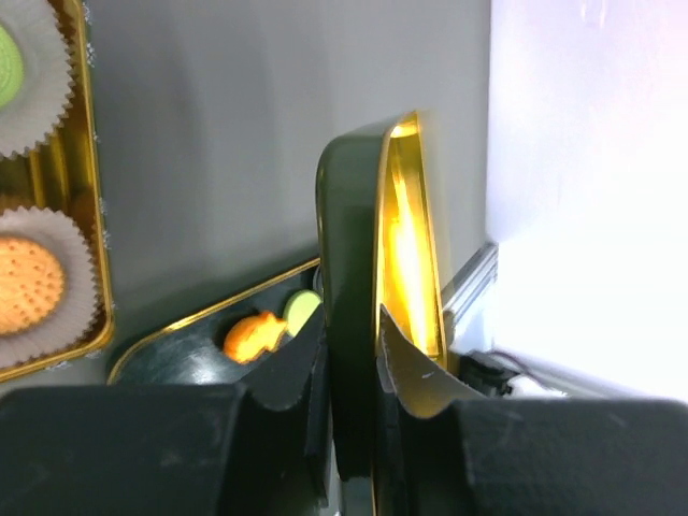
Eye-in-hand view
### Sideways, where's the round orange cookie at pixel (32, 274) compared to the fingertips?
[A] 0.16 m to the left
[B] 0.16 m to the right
A

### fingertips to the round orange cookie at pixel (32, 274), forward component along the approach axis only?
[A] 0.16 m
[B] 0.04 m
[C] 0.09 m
B

